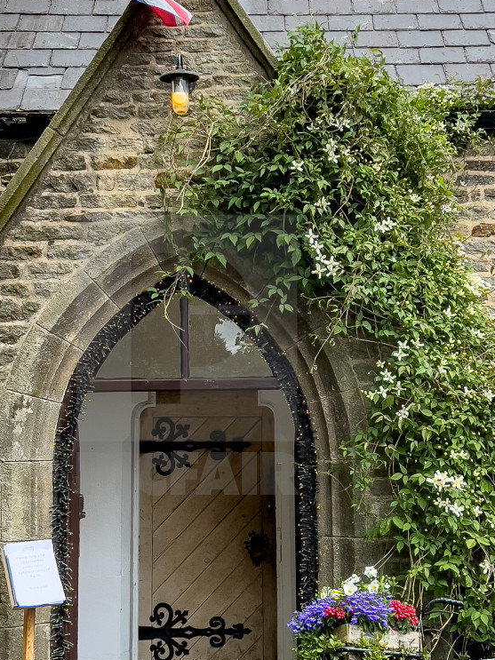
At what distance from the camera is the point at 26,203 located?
5547 mm

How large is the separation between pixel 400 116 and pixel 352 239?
858mm

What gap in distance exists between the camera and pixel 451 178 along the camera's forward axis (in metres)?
7.38

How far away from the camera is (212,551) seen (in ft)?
26.8

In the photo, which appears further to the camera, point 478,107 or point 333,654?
point 478,107

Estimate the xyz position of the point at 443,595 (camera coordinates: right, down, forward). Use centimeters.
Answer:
(106, 145, 539)

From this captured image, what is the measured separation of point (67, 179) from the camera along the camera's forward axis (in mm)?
5620

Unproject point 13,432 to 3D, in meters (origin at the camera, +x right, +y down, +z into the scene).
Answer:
(-1.32, 0.58, 5.41)

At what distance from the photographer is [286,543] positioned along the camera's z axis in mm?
7854

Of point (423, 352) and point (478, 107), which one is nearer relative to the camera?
point (423, 352)

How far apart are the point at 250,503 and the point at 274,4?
4216mm

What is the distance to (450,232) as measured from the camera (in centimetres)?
695

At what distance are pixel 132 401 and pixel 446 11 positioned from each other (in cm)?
423

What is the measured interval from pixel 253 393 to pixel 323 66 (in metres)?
3.34

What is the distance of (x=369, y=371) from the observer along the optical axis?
18.4ft

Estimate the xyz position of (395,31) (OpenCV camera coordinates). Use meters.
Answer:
(1.20, -2.45, 7.99)

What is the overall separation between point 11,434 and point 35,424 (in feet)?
0.49

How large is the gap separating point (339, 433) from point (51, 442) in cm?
166

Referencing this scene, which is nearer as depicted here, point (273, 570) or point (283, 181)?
point (283, 181)

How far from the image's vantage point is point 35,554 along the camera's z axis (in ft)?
17.1

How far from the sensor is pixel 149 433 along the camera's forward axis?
8.12 m
